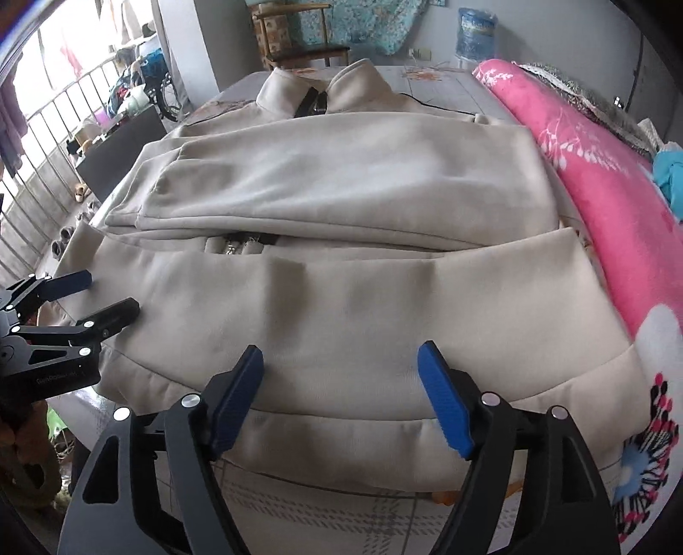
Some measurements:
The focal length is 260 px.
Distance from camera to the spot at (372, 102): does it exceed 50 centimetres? nope
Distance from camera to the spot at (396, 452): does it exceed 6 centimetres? yep
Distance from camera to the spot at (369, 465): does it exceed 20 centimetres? nope
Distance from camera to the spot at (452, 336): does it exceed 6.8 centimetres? yep
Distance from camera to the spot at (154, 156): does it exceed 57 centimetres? nope
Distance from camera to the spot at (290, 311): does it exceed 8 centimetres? yep
